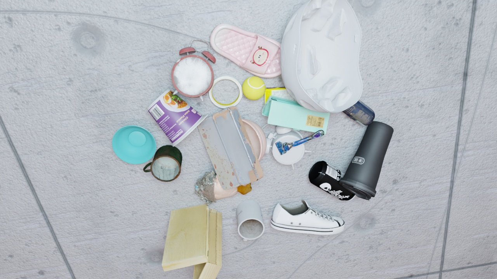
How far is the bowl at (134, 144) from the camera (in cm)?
102.5
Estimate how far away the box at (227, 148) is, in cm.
99.5
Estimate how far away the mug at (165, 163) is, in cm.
104.1
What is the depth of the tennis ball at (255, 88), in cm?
97.7
